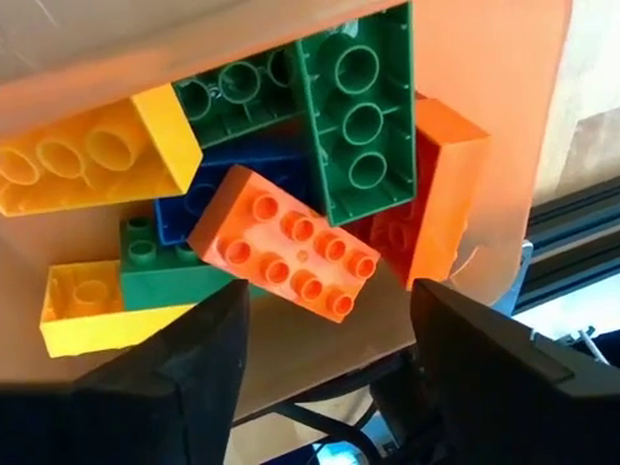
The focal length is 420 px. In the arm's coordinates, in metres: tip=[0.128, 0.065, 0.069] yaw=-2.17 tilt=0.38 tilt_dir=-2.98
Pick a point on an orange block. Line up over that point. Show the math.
Orange block: at (261, 237)
Going straight down, the gripper lands at: (296, 225)
Gap right in the image ≈ -0.012 m
Gap up in the image ≈ -0.002 m
Image right, in the arm's axes = (cos(yaw), sin(yaw)) = (cos(-2.17), sin(-2.17)) = (-0.564, -0.826)
Image up, in the arm's axes = (-sin(yaw), cos(yaw)) = (0.826, -0.564)
Move = gap right · image right + gap up · image up = -0.012 · (-0.564, -0.826) + (-0.002) · (0.826, -0.564) = (0.005, 0.011) m
Target = tip + move = (0.128, 0.065) + (0.005, 0.011) = (0.133, 0.076) m
Distance to move = √(0.005² + 0.011²) = 0.012 m
Lined up to begin with (within 0.02 m)? 0.012 < 0.02, so yes
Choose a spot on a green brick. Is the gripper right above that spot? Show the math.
Green brick: at (167, 278)
Going straight down, the gripper lands at: (296, 225)
Gap right in the image ≈ -0.044 m
Gap up in the image ≈ -0.020 m
Image right, in the arm's axes = (cos(yaw), sin(yaw)) = (cos(-2.17), sin(-2.17)) = (-0.564, -0.826)
Image up, in the arm's axes = (-sin(yaw), cos(yaw)) = (0.826, -0.564)
Move = gap right · image right + gap up · image up = -0.044 · (-0.564, -0.826) + (-0.020) · (0.826, -0.564) = (0.008, 0.048) m
Target = tip + move = (0.128, 0.065) + (0.008, 0.048) = (0.136, 0.113) m
Distance to move = √(0.008² + 0.048²) = 0.049 m
Lined up (within 0.02 m)? 0.049 ≥ 0.02, so no
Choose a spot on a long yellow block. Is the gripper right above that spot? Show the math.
Long yellow block: at (85, 324)
Going straight down, the gripper lands at: (296, 225)
Gap right in the image ≈ -0.076 m
Gap up in the image ≈ -0.036 m
Image right, in the arm's axes = (cos(yaw), sin(yaw)) = (cos(-2.17), sin(-2.17)) = (-0.564, -0.826)
Image up, in the arm's axes = (-sin(yaw), cos(yaw)) = (0.826, -0.564)
Move = gap right · image right + gap up · image up = -0.076 · (-0.564, -0.826) + (-0.036) · (0.826, -0.564) = (0.013, 0.083) m
Target = tip + move = (0.128, 0.065) + (0.013, 0.083) = (0.141, 0.148) m
Distance to move = √(0.013² + 0.083²) = 0.084 m
Lined up (within 0.02 m)? 0.084 ≥ 0.02, so no
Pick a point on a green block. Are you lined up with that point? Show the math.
Green block: at (350, 60)
Going straight down, the gripper lands at: (296, 225)
Gap right in the image ≈ 0.017 m
Gap up in the image ≈ 0.049 m
Image right, in the arm's axes = (cos(yaw), sin(yaw)) = (cos(-2.17), sin(-2.17)) = (-0.564, -0.826)
Image up, in the arm's axes = (-sin(yaw), cos(yaw)) = (0.826, -0.564)
Move = gap right · image right + gap up · image up = 0.017 · (-0.564, -0.826) + 0.049 · (0.826, -0.564) = (0.031, -0.042) m
Target = tip + move = (0.128, 0.065) + (0.031, -0.042) = (0.159, 0.023) m
Distance to move = √(0.031² + (-0.042)²) = 0.052 m
Lined up (within 0.02 m)? 0.052 ≥ 0.02, so no
